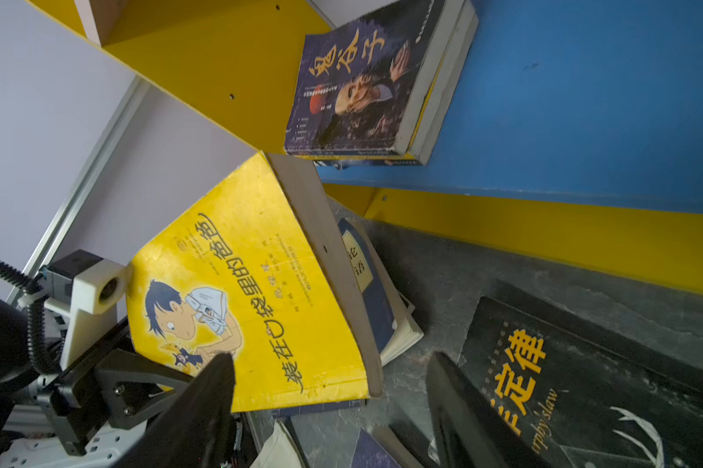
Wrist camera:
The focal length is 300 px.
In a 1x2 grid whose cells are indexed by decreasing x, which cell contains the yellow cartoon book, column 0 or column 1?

Column 1.

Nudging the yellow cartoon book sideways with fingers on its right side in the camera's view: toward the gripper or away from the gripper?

Away from the gripper.

